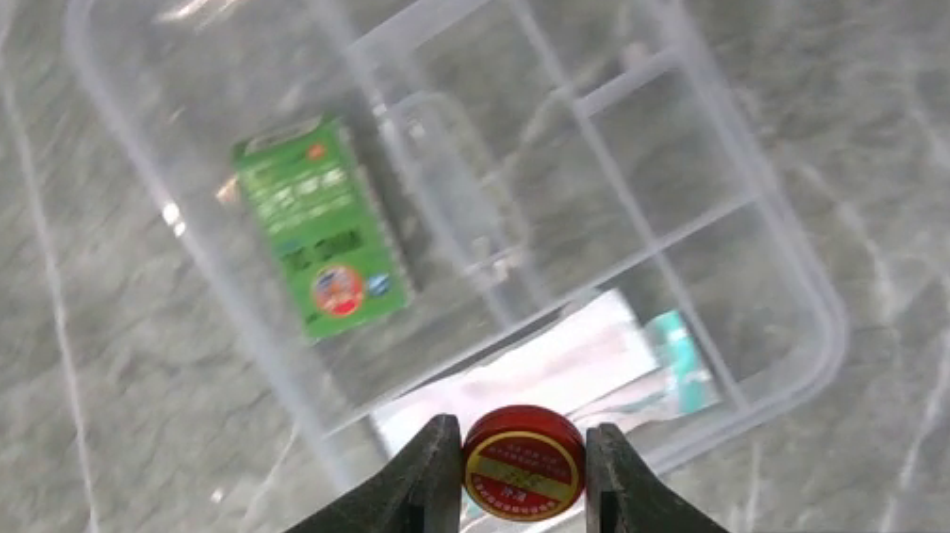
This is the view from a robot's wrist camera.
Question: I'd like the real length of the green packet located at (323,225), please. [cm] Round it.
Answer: close to 6 cm

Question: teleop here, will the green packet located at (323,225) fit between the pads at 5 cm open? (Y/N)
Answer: Y

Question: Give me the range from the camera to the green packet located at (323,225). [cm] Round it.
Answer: Around 22 cm.

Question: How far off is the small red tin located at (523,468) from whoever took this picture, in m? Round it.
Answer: Approximately 0.14 m.

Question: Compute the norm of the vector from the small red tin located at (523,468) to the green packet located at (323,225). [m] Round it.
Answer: ~0.11 m

